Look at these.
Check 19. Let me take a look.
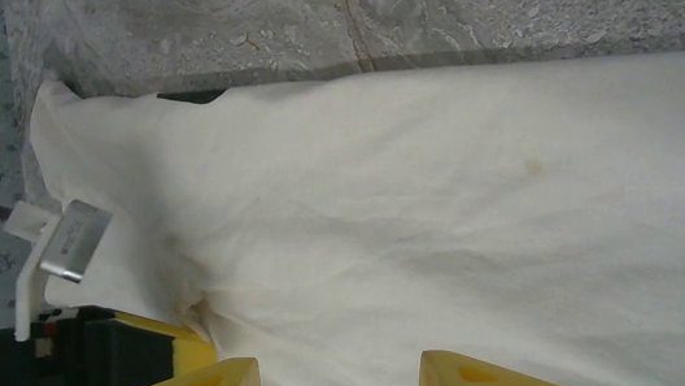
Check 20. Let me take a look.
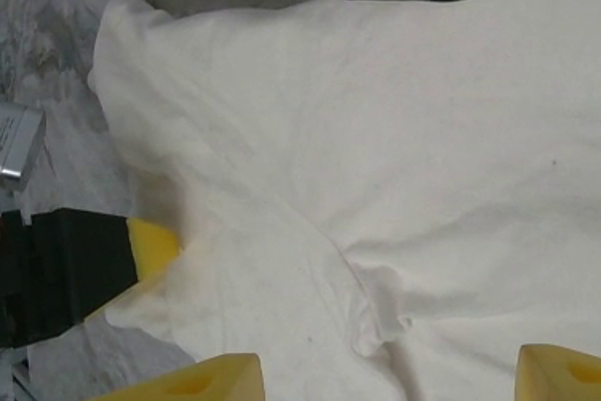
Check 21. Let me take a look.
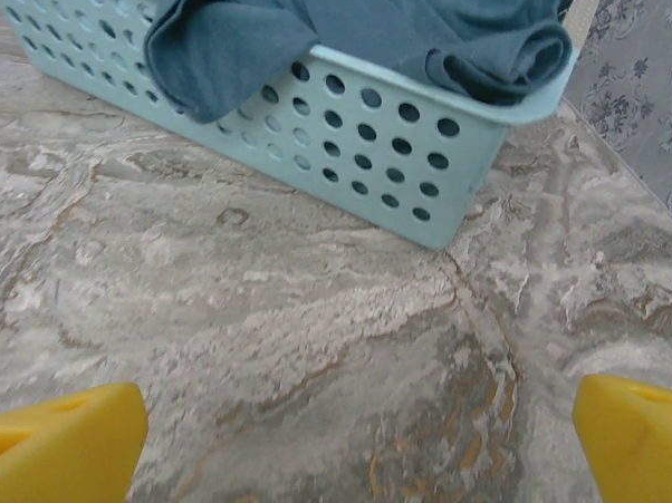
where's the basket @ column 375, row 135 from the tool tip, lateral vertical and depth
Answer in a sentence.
I'd say 0.7 centimetres to the right, 3.4 centimetres up and 10.2 centimetres forward.
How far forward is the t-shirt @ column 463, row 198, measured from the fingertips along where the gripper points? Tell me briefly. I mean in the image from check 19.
Roughly 10.7 centimetres.
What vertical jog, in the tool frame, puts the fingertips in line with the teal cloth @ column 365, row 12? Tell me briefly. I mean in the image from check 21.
8.0 centimetres up relative to the gripper axis.
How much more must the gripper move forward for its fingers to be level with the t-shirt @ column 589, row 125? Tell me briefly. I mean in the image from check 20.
I'd say 10.9 centimetres.
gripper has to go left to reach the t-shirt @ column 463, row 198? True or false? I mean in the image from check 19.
false
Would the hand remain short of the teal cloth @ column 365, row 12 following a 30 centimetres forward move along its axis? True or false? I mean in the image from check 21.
false
